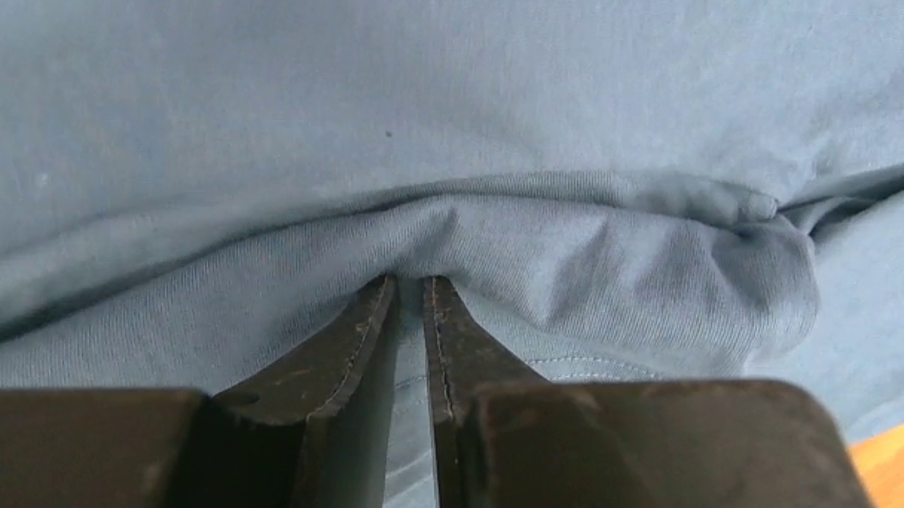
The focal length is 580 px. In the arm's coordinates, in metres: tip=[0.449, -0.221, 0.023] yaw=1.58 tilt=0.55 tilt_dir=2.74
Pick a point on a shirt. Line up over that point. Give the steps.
Shirt: at (400, 52)
Going straight down, the gripper lands at: (409, 285)
Gap right in the picture ≈ 0.001 m
Gap up in the picture ≈ 0.057 m
Picture right, in the arm's axes = (cos(yaw), sin(yaw)) = (cos(1.58), sin(1.58)) = (-0.009, 1.000)
Picture up, in the arm's axes = (-sin(yaw), cos(yaw)) = (-1.000, -0.009)
Move = gap right × picture right + gap up × picture up = 0.001 × (-0.009, 1.000) + 0.057 × (-1.000, -0.009) = (-0.057, 0.000) m
Target = tip + move = (0.449, -0.221) + (-0.057, 0.000) = (0.392, -0.221) m
Length of the move = √((-0.057)² + 0.000²) = 0.057 m
Already lined up (within 0.02 m)? 0.057 ≥ 0.02, so no
